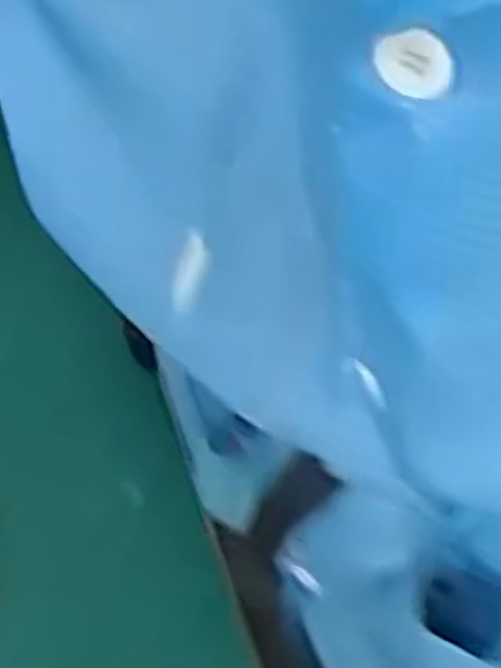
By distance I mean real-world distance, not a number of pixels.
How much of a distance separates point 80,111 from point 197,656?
415 mm

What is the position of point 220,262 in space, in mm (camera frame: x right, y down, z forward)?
(-10, -24, 355)

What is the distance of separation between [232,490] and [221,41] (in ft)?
0.90

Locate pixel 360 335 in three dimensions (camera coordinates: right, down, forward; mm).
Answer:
(36, 0, 354)

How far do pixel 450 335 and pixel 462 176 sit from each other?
0.156ft

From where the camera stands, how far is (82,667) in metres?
0.63

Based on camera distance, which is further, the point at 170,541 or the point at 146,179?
the point at 170,541

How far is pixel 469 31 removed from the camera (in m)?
0.24

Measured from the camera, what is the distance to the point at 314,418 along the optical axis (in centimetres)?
39.3

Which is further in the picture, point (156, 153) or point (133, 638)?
point (133, 638)

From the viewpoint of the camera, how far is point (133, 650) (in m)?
0.65

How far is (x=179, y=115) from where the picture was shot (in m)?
0.34

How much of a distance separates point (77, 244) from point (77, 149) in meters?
0.03

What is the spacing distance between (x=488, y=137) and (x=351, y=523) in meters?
0.27

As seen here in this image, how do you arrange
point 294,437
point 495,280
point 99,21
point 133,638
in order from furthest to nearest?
point 133,638 > point 294,437 > point 99,21 > point 495,280

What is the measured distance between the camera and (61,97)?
0.34 meters

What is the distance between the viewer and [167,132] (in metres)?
0.34

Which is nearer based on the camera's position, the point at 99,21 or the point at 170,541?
the point at 99,21

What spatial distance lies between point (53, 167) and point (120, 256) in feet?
0.12

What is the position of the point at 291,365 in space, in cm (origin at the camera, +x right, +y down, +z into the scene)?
(1.4, 1.1, 38.0)

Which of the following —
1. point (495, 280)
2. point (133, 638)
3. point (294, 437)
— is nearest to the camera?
point (495, 280)

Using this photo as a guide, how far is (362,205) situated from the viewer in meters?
0.29

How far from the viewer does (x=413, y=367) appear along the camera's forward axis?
1.022 feet
